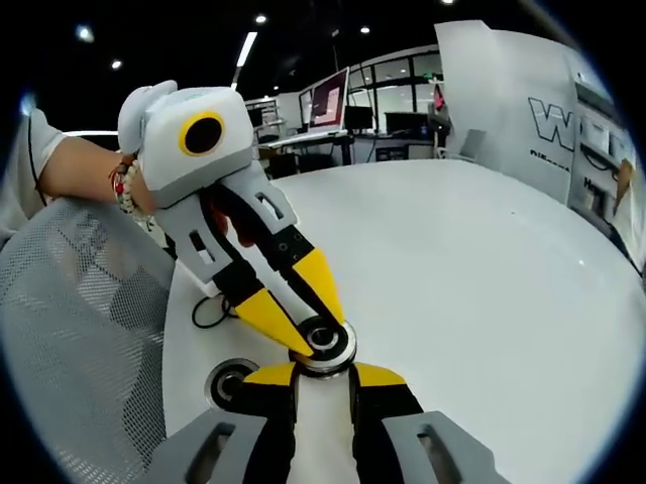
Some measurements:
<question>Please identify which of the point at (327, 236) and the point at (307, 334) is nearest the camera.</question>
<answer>the point at (307, 334)</answer>
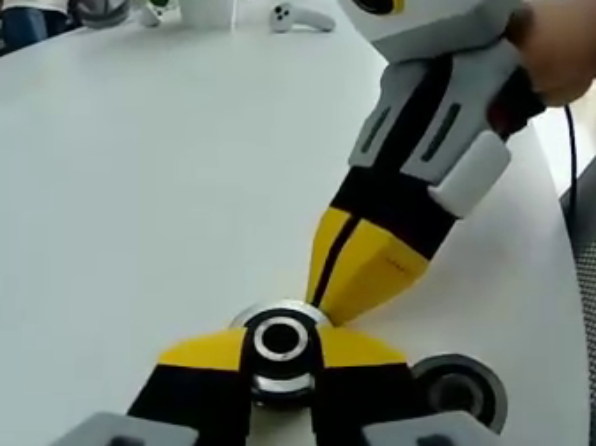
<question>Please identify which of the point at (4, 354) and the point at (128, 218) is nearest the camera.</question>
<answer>the point at (4, 354)</answer>
